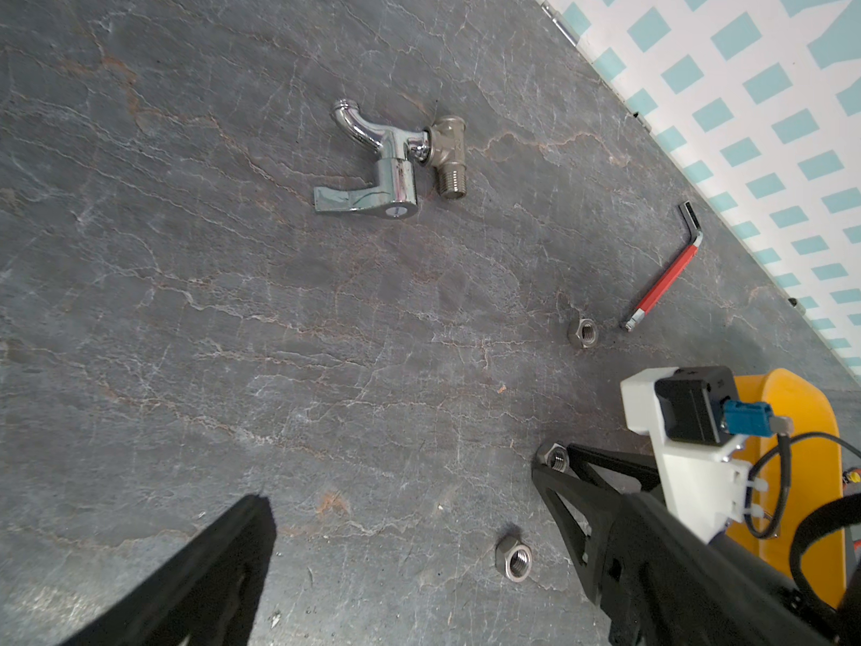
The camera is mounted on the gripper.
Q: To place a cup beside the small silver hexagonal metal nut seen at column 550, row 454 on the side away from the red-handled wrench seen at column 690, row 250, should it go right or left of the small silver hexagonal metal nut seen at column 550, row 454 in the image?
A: left
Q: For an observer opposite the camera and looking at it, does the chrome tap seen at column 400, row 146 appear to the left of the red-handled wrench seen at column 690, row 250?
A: no
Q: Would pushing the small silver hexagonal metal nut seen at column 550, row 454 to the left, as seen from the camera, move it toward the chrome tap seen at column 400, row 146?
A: yes
